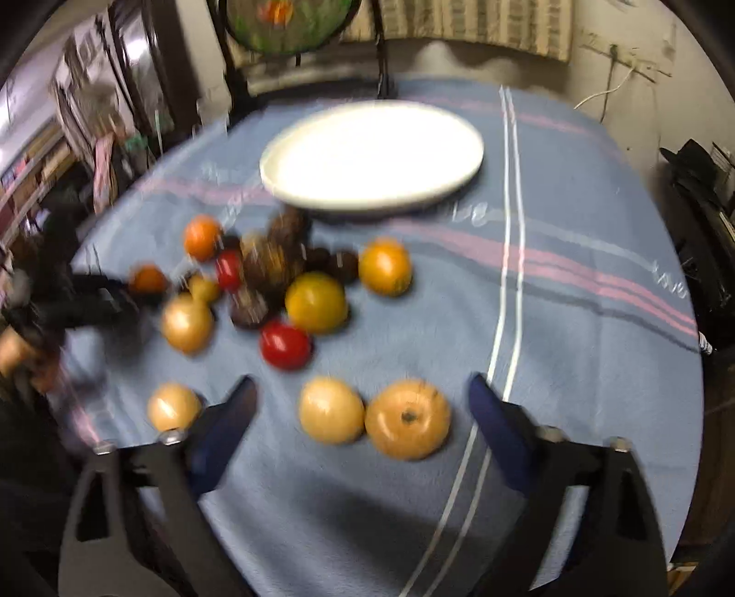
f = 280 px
1. Which object has the greater depth, pixel <360, 129> or pixel <382, 527>?
pixel <360, 129>
2. From this vantage point, how far off is pixel <394, 92>? Give it in m. No need to be exact. Digits only.
0.44
3. Checking: how far is pixel <533, 398> from pixel <532, 98>? Give it in m. No need to be exact. Digits only.
0.58
4. What's the distance to pixel <130, 356> from the camera position? Give it in m. No need to be exact. Digits only.
0.20
5. What depth would a depth sensor at the camera report for pixel <533, 398>? Give it in m. No need to be exact. Digits only.
0.14
6. So how far away from us is pixel <448, 415> in this picture? Give it in m. No need to be exact. Digits only.
0.13
7. What's the depth of pixel <532, 98> in this frame? Give it in m. No need to be exact. Digits only.
0.38
8. How far is pixel <360, 129> away from pixel <130, 356>? Give it in m. No need to be exact. Digits only.
0.40
